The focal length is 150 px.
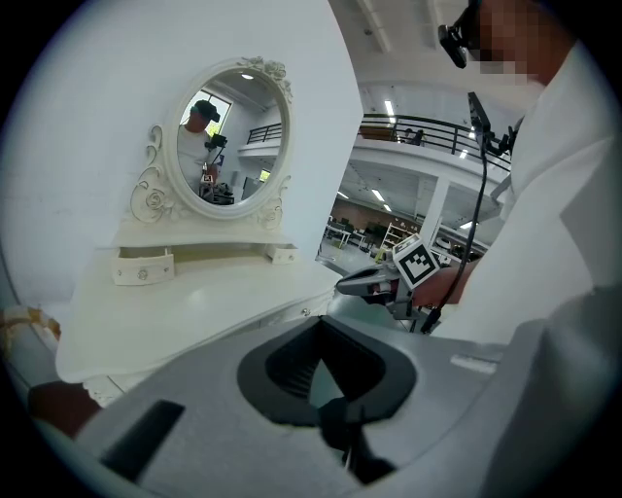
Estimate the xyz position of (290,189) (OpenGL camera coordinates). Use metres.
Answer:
(-0.139, 0.334, -0.797)

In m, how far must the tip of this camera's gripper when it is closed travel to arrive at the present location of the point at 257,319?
0.315

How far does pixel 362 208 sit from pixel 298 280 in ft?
17.919

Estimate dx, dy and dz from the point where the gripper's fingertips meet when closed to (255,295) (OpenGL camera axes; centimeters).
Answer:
(-18.9, -9.2, -30.7)

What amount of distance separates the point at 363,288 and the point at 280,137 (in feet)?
2.608

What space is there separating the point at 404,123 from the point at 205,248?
4.325m

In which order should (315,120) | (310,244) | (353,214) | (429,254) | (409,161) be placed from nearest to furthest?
(429,254) → (315,120) → (310,244) → (409,161) → (353,214)

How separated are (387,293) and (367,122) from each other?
4.111 meters

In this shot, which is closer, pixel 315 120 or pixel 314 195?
pixel 315 120

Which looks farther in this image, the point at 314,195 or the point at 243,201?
the point at 314,195

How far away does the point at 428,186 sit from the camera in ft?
9.070

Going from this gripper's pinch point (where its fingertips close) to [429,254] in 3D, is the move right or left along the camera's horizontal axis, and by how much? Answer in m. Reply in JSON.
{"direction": "right", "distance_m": 0.186}

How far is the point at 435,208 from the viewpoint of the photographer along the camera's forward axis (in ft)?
7.023

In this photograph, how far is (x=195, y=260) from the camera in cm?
44.5

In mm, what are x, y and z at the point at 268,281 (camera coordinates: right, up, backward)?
(-167, -125, -513)

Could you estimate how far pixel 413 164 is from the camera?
89.38 inches

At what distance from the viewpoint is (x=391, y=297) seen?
25.5cm

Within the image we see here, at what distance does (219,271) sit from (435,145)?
405.7 centimetres

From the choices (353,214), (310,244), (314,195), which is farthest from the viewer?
(353,214)

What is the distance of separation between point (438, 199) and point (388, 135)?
185.8 centimetres

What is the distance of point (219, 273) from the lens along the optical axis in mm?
440

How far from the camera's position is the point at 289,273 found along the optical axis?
0.624 m

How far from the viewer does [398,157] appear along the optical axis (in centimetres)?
239.9

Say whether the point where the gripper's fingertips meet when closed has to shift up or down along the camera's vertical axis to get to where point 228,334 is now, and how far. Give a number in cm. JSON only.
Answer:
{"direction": "down", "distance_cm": 14.3}

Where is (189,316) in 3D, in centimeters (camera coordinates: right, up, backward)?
(-28.1, -15.5, -25.0)

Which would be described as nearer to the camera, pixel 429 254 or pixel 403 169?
pixel 429 254

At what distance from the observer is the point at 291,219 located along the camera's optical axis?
2.987 feet
